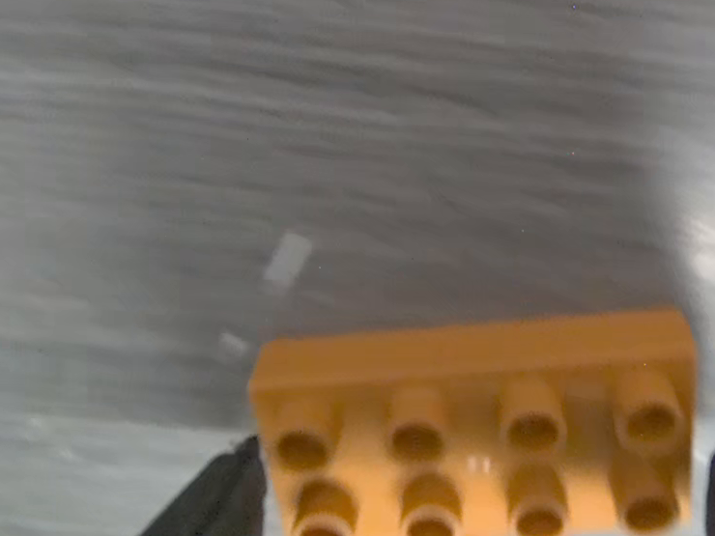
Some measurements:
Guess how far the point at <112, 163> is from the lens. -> Roughly 9.4 cm.
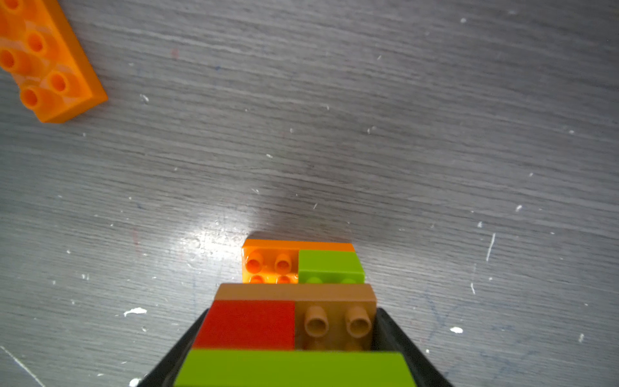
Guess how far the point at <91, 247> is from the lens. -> Roughly 13.3 cm.
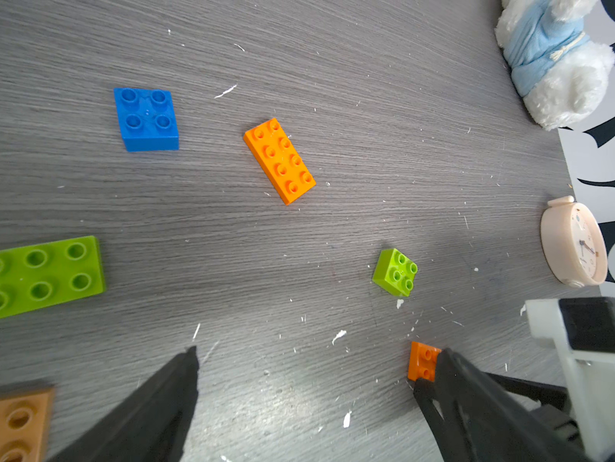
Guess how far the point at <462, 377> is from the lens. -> Roughly 8.0 cm.
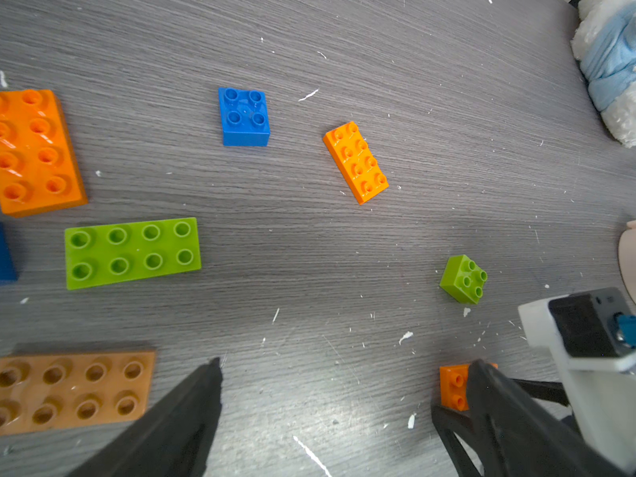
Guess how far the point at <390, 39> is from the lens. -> Roughly 28.1 cm.
